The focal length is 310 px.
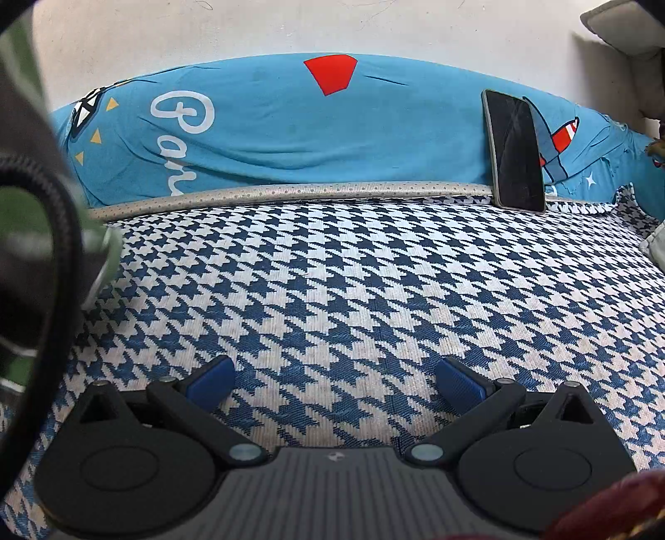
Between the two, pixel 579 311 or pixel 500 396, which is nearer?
pixel 500 396

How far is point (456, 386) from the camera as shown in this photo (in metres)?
0.113

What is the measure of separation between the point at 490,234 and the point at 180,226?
28.9 centimetres

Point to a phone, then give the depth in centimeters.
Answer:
(515, 152), 30.9 centimeters

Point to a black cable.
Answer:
(62, 258)

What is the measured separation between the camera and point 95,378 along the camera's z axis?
13.7 cm

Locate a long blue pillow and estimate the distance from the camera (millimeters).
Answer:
(312, 137), 312 millimeters

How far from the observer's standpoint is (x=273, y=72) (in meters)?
0.283

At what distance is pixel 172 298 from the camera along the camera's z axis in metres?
0.188

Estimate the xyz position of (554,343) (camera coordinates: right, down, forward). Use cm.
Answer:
(13.9, 3.5, 15.9)

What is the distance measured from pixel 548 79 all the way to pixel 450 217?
0.398 metres

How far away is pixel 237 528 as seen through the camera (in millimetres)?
35

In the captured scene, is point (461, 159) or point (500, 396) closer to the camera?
point (500, 396)

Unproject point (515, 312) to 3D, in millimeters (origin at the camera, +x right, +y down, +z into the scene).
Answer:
(120, 16, 182)

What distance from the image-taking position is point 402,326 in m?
0.175

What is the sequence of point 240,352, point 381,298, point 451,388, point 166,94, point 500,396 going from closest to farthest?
point 500,396
point 451,388
point 240,352
point 381,298
point 166,94

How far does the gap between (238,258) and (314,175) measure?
0.153 m

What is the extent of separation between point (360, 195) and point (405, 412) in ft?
0.778

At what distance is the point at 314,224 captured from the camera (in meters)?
0.262

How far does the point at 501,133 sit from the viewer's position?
1.009 ft
